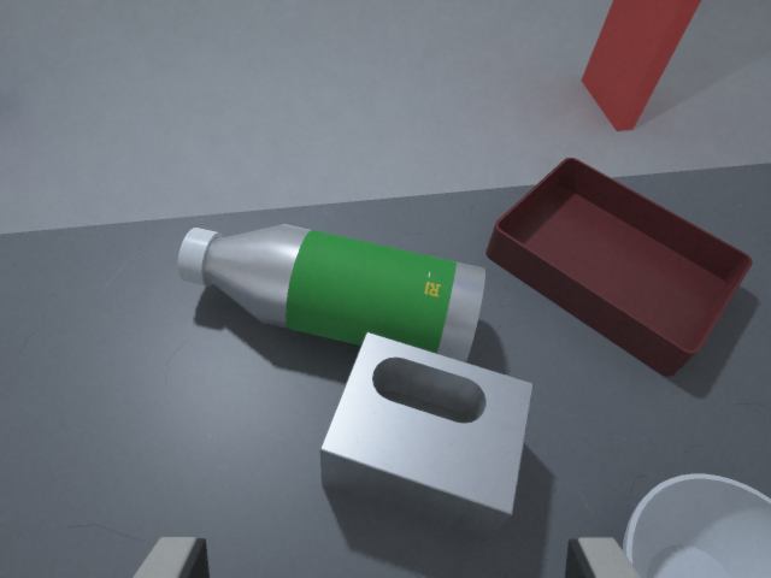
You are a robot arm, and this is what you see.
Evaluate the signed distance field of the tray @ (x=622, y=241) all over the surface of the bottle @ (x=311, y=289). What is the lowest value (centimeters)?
3.9 cm.
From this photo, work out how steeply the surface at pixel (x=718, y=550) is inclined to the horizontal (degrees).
42 deg.
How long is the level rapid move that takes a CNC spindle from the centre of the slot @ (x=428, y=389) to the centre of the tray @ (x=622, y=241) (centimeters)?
16.9 cm.
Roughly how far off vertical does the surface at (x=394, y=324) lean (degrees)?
29 deg.
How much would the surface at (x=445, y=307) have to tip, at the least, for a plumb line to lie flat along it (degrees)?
59 deg.
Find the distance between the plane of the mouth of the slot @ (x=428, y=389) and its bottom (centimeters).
3.4 cm.
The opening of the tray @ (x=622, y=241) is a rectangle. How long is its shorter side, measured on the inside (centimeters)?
9.1 cm.
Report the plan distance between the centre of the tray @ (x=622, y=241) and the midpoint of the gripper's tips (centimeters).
24.5 cm.
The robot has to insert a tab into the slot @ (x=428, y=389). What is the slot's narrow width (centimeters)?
2.2 cm.
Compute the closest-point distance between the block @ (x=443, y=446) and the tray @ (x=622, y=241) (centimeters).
8.5 cm.
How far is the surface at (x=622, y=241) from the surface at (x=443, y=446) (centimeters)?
21.6 cm.
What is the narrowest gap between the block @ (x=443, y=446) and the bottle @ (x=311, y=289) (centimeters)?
0.8 cm.
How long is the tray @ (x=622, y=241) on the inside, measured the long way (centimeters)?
12.7 cm.
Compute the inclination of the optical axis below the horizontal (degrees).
53 deg.
